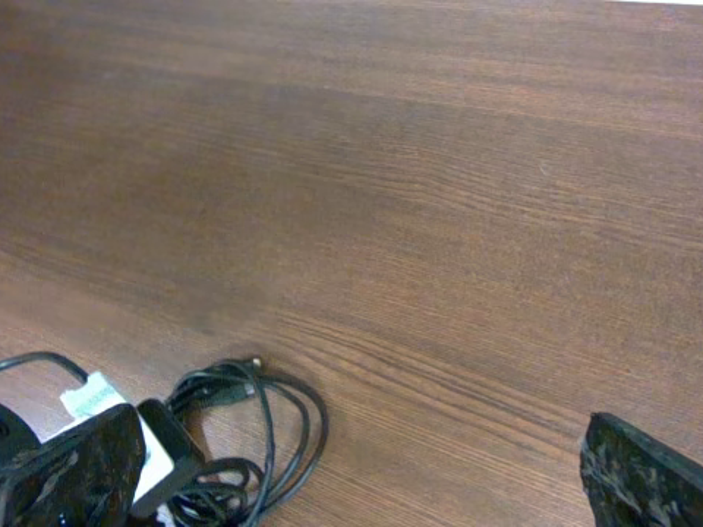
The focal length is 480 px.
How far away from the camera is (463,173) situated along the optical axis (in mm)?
422

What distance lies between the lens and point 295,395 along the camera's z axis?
387mm

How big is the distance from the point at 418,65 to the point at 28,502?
495mm

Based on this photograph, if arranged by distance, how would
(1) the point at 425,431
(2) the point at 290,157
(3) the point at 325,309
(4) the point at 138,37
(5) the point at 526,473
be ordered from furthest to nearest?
(4) the point at 138,37 → (2) the point at 290,157 → (3) the point at 325,309 → (1) the point at 425,431 → (5) the point at 526,473

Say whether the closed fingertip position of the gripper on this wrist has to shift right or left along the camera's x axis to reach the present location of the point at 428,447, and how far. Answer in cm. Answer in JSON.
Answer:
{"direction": "right", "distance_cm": 5.4}

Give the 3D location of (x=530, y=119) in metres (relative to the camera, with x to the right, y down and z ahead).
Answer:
(0.164, -0.131, 0.426)

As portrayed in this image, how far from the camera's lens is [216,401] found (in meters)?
0.402

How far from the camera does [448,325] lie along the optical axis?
1.230 ft

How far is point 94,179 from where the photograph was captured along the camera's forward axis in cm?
54.4

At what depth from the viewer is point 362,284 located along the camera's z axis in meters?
0.408

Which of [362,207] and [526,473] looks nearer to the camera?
[526,473]

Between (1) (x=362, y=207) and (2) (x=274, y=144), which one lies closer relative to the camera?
(1) (x=362, y=207)

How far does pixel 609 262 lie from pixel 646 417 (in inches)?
4.52

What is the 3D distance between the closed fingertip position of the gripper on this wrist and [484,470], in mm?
275

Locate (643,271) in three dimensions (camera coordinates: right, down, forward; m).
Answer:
(0.221, 0.006, 0.351)

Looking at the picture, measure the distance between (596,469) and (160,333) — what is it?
419mm

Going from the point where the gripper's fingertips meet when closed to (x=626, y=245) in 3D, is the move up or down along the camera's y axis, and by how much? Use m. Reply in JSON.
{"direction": "up", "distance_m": 0.049}

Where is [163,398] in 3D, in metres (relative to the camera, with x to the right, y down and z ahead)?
(-0.163, 0.118, 0.417)

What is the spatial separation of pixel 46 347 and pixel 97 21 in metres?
0.463

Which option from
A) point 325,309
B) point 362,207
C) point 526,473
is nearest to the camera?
point 526,473

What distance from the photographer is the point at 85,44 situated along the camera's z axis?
2.134ft

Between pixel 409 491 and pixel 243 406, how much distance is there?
0.149m

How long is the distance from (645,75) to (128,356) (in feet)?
1.748

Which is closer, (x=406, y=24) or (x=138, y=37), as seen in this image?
(x=406, y=24)

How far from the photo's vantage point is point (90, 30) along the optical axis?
26.01 inches

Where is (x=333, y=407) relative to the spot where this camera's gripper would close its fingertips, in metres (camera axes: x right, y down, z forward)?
(-0.017, 0.079, 0.280)

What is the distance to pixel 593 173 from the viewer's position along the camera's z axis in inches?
15.37
